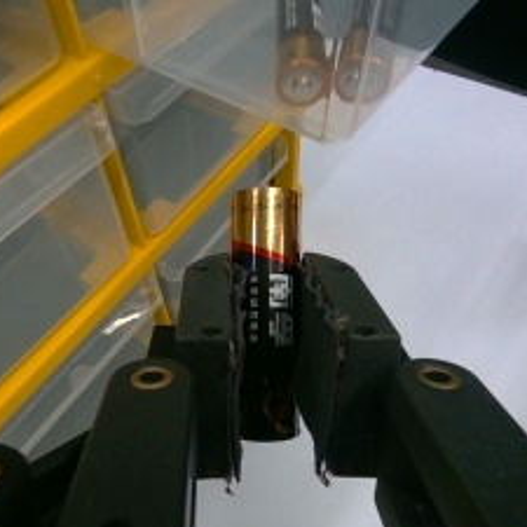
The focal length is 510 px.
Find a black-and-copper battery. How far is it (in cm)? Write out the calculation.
Location: (303, 59)
Edge pixels: (277, 52), (324, 52)
Apparent span = 324 - 277 = 47 px
True span ≈ 1.2 cm
Depth = focal length × true span / apparent span = 510 × 1.2 / 47 = 13.0 cm
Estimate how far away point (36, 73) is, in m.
0.15
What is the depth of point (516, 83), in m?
1.20
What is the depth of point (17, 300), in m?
0.19
